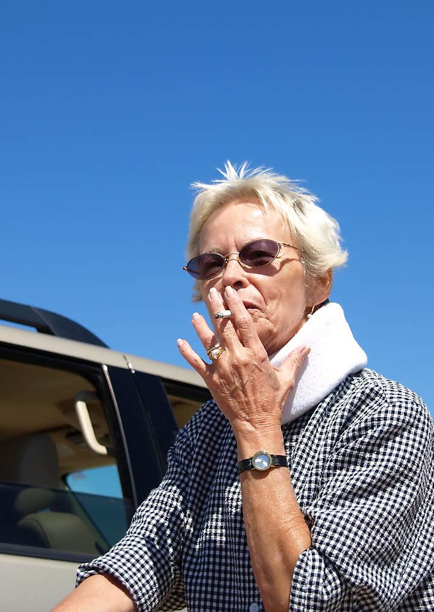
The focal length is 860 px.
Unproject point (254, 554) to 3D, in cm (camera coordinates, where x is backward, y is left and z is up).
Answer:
(-156, -7, -45)

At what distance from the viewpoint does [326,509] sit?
159 cm

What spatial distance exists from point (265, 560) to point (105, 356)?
2046mm

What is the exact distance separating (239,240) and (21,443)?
1.79m

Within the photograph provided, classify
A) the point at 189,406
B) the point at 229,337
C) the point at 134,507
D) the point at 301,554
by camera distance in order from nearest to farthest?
the point at 301,554, the point at 229,337, the point at 134,507, the point at 189,406

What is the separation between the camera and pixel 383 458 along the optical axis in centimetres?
164

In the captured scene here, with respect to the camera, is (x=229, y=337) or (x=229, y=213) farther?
(x=229, y=213)

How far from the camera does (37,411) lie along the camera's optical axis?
3.83 m

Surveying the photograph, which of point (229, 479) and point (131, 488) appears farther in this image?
point (131, 488)

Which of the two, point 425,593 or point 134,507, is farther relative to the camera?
point 134,507

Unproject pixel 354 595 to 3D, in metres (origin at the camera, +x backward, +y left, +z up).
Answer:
(-1.51, -0.24, -0.51)

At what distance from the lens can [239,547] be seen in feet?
5.89

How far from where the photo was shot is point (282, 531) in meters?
1.53

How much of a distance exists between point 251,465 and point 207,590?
0.39m

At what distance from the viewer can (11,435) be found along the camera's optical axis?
3992 mm

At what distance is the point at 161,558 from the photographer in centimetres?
188

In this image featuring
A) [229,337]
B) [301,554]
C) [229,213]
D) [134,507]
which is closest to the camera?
[301,554]

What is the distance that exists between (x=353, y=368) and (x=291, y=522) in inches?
18.1

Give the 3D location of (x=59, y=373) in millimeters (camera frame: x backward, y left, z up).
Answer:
(-3413, 626, -267)

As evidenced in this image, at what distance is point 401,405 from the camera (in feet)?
5.62

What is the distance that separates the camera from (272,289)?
2.03m

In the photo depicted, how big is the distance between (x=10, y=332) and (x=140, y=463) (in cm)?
70

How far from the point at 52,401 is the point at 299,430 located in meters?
2.04
